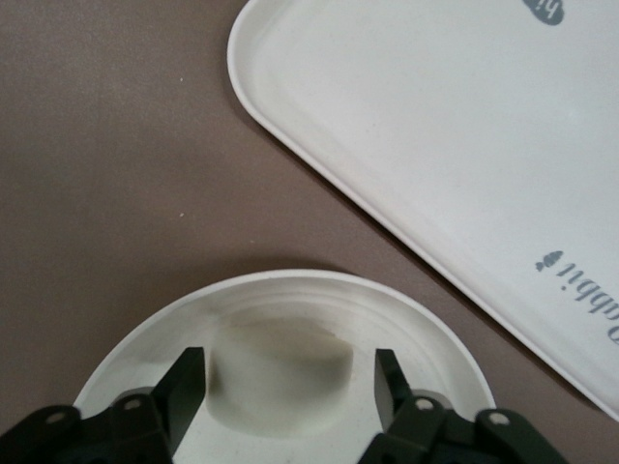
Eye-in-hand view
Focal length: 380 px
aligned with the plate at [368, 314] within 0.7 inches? No
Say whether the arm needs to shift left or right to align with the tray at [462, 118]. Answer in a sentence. To line up with the tray at [462, 118], the gripper must shift right.
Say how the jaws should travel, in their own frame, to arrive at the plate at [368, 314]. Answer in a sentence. In the end effector's own frame, reaching the plate at [368, 314] takes a move of 1.4 inches right, 1.0 inches up and 0.4 inches forward.
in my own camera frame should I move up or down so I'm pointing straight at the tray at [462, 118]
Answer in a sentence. In my own camera frame, to point at the tray at [462, 118] I have to go up.
